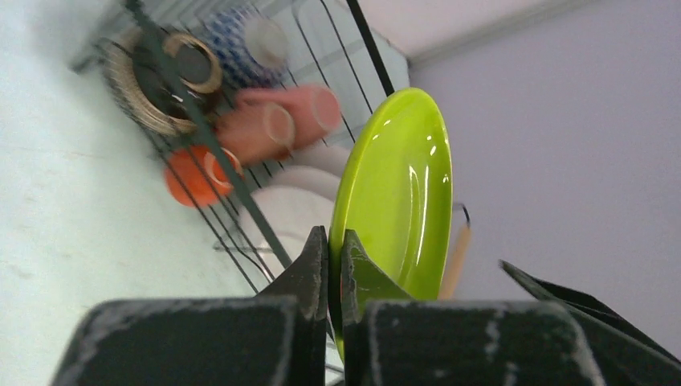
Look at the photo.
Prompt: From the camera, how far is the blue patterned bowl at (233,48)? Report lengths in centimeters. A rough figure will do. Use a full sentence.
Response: The blue patterned bowl at (233,48) is at a depth of 40 cm.

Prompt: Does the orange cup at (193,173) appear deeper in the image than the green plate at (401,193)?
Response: yes

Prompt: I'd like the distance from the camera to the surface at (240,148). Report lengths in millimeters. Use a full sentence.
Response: The surface at (240,148) has a depth from the camera of 364 mm.

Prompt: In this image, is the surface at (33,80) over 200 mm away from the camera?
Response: yes

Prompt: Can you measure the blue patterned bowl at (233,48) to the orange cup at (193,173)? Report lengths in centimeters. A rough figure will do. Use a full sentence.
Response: The distance separating the blue patterned bowl at (233,48) and the orange cup at (193,173) is roughly 17 cm.

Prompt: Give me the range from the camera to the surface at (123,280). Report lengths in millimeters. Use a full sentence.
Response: The distance between the lens and the surface at (123,280) is 328 mm.

